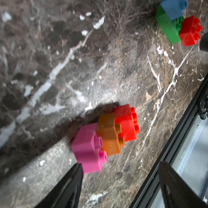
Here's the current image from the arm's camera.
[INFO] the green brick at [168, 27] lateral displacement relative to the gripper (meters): right 0.08
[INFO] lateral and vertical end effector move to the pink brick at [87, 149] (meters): left 0.03 and up 0.01
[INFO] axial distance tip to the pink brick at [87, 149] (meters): 0.01
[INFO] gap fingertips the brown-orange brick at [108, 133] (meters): 0.03
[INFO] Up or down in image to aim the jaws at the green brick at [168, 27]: up
